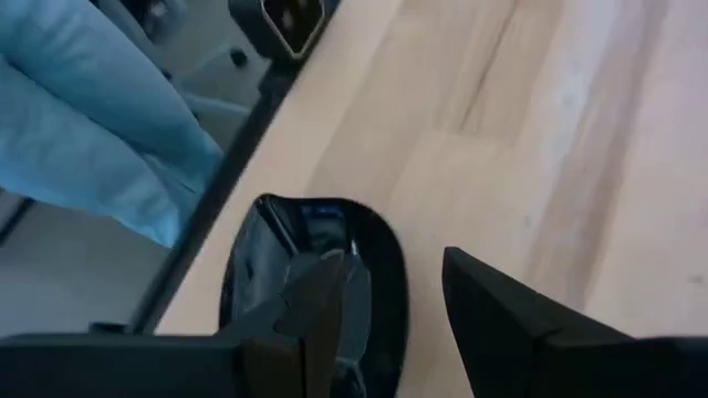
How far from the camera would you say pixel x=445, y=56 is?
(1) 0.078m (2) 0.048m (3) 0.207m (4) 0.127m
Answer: 3
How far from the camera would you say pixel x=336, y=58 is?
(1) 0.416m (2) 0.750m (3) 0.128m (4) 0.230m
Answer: 4
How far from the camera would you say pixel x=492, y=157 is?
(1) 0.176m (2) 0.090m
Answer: 1
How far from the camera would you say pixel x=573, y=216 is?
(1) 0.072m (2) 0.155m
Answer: 2
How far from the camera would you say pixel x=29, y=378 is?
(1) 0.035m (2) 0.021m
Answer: 1
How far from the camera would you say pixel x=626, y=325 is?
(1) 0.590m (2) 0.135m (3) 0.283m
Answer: 2
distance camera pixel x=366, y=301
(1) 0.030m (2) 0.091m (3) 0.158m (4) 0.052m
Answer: 3
